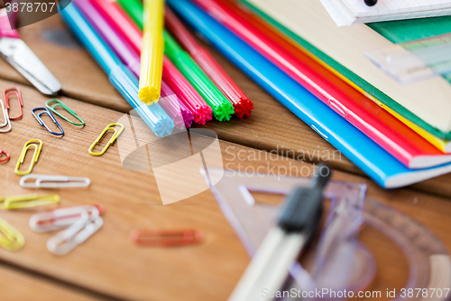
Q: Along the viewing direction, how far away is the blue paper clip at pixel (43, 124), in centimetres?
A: 28.0 cm
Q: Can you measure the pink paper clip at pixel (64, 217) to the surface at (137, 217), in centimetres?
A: 3.0 cm
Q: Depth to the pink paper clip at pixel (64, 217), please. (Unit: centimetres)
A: 23.6 cm
